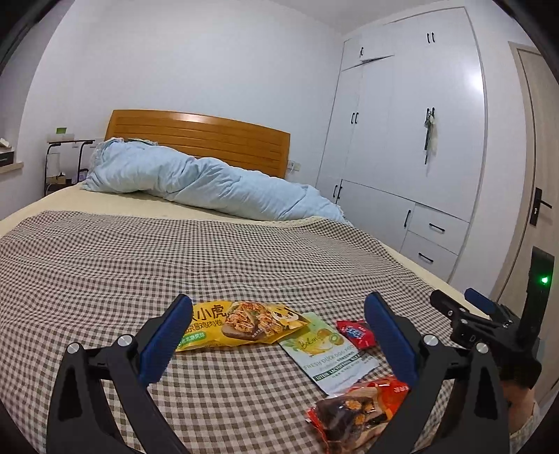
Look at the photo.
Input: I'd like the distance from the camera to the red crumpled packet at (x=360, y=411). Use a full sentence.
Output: The estimated depth of the red crumpled packet at (x=360, y=411) from the camera is 0.149 m.
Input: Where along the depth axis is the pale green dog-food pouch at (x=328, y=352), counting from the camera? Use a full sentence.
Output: The z-distance from the camera to the pale green dog-food pouch at (x=328, y=352) is 0.290 m.
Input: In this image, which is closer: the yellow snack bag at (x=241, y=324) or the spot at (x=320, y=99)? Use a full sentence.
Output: Depth-wise, of the yellow snack bag at (x=241, y=324) and the spot at (x=320, y=99), the nearer is the yellow snack bag at (x=241, y=324).
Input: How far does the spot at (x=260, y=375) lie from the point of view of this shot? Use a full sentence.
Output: From the lens, the spot at (x=260, y=375) is about 0.227 m away.
